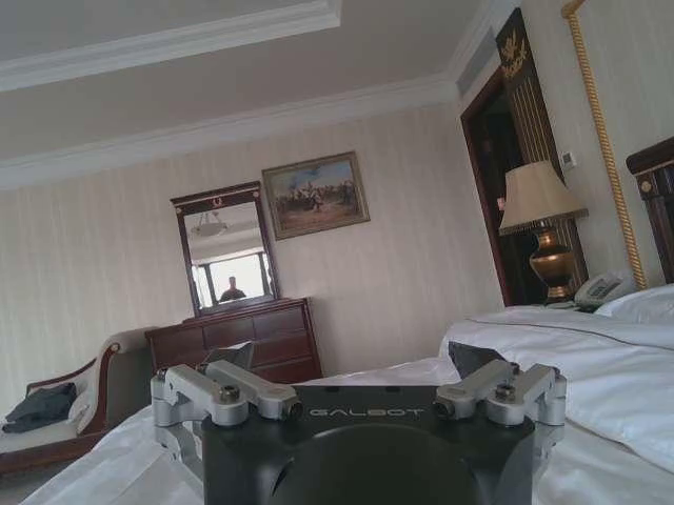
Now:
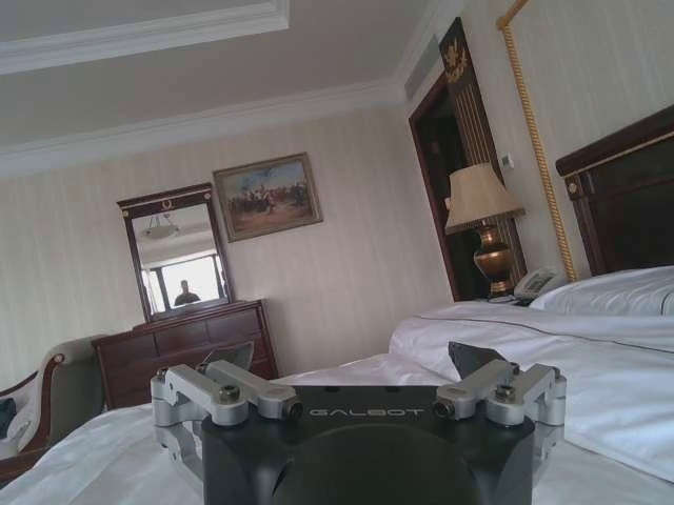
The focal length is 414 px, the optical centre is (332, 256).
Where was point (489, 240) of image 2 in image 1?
[547, 242]
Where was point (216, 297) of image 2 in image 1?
[262, 294]
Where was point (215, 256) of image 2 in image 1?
[262, 253]
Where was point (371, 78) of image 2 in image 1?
[422, 75]
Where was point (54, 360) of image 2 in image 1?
[110, 348]
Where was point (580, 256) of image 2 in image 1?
[652, 261]
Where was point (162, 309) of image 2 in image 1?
[210, 304]
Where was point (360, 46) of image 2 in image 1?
[412, 42]
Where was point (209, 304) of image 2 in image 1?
[255, 301]
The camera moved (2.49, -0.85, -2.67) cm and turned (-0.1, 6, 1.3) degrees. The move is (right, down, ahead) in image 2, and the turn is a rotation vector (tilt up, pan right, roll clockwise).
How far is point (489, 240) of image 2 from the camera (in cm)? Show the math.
Same point in image 1: (547, 242)
Lens distortion: small
Without the rotation = (547, 242) rotated by (0.1, -6, -1.3) degrees = (494, 238)
Shift in x = 494 - 489 = 5 px, too small to triangulate
Depth by eye ≈ 226.1 cm
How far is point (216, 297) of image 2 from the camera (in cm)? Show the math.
Same point in image 1: (262, 294)
Lens distortion: small
Without the rotation = (262, 294) rotated by (0.1, -6, -1.3) degrees = (217, 296)
Shift in x = 217 - 216 = 1 px, too small to triangulate
Depth by eye ≈ 329.5 cm
